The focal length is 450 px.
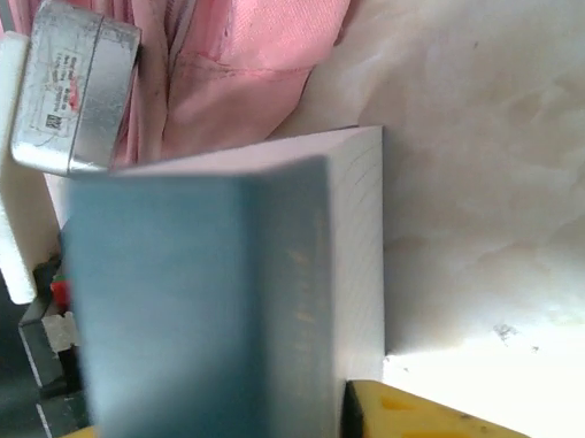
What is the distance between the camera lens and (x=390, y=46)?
0.499 ft

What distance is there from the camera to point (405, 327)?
16.7cm

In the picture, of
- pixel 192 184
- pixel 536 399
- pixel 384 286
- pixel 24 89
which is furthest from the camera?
pixel 384 286

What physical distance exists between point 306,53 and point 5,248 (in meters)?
0.107

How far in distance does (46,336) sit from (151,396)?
7.2 cm

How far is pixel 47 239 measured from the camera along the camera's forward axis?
13.3 cm

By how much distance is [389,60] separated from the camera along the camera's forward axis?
153 millimetres

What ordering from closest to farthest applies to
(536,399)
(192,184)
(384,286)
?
1. (192,184)
2. (536,399)
3. (384,286)

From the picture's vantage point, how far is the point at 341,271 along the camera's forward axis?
0.288 ft

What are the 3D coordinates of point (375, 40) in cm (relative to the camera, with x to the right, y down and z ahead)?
(2.8, -6.1, 15.6)

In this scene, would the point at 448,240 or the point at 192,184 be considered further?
the point at 448,240

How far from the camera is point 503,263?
134 millimetres

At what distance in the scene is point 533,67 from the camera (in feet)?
0.390

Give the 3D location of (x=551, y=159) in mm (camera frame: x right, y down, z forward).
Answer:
(68, -16, 119)

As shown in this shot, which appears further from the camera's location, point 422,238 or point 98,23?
point 422,238

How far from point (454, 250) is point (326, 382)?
0.087m

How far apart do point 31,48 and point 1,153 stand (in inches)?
1.05

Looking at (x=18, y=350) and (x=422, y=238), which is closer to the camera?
(x=18, y=350)

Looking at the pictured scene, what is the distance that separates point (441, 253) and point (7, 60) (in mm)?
135

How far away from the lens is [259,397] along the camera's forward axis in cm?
4.9

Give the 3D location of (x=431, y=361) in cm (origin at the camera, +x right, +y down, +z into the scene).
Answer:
(5.0, 5.1, 16.0)

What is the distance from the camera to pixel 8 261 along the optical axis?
0.391ft

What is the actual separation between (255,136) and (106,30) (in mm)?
83
